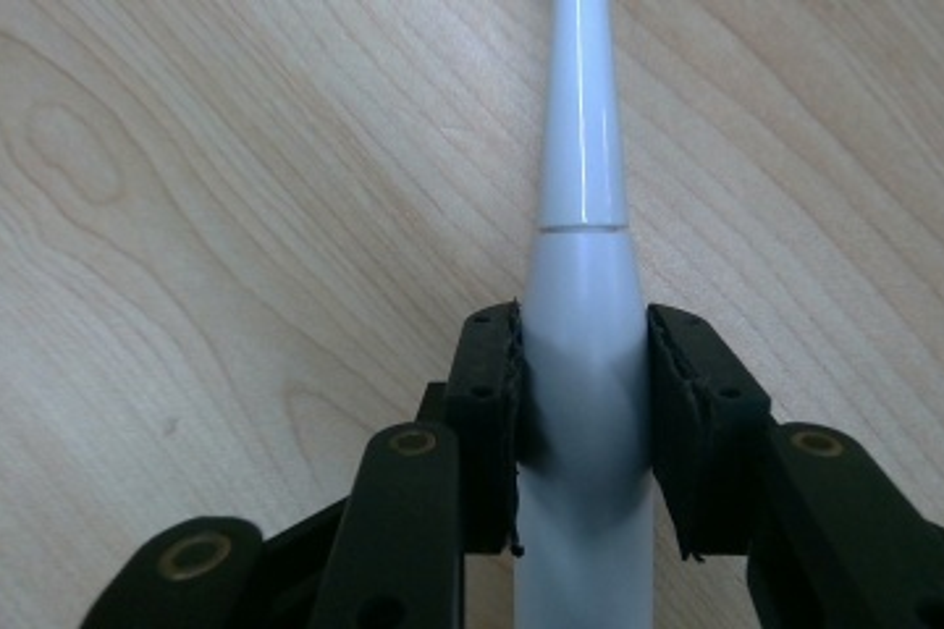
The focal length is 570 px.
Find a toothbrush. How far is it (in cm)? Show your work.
Position in the image: (586, 517)
Opposite edges: (523, 314), (643, 314)
Size in the image = 643 - 523 = 120 px
Real size ≈ 1.9 cm
Distance = focal length * real size / size in the image = 570 * 1.9 / 120 = 9.0 cm
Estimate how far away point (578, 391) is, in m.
0.09
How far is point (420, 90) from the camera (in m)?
0.12
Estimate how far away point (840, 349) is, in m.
0.12
